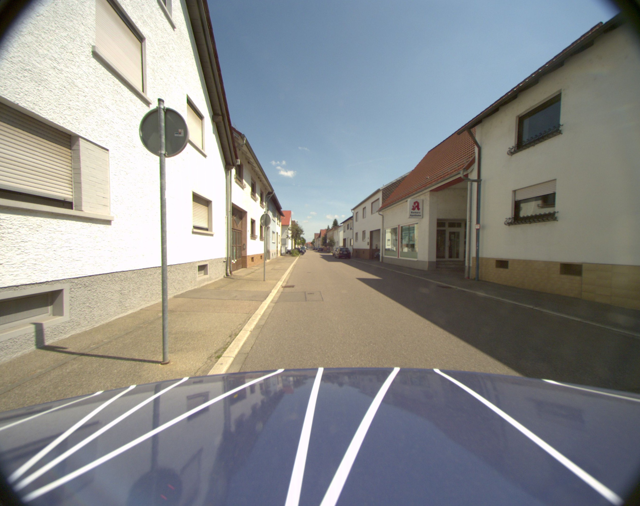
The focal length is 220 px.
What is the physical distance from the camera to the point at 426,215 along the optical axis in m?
14.5

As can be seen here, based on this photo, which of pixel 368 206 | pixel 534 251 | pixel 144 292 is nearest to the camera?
pixel 144 292

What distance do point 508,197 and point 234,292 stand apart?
1088cm

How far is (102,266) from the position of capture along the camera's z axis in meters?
4.08

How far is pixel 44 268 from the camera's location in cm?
318

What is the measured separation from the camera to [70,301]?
11.7ft

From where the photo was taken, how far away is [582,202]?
6324 mm

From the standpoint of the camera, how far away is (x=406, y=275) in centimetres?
1361

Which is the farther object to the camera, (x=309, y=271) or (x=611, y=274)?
(x=309, y=271)

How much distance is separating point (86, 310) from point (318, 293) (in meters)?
5.85

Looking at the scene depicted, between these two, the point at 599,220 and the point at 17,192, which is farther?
the point at 599,220

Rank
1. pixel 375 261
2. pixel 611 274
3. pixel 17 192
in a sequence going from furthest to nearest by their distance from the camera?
pixel 375 261 → pixel 611 274 → pixel 17 192

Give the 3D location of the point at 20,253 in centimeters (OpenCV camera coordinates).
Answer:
(-391, -3, 292)

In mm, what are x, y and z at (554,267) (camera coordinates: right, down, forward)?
(7293, 375, 7033)

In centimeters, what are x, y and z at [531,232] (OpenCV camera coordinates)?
(725, -79, 776)

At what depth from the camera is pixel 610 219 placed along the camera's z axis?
576 cm

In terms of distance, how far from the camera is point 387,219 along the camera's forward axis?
21165 mm

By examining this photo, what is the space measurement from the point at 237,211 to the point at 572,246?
46.8 feet

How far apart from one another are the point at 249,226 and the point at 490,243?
43.4 ft

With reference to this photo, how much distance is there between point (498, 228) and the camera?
9.05 m

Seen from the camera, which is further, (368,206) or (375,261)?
(368,206)

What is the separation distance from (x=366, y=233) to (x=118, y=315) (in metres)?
25.9

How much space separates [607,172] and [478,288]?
493cm
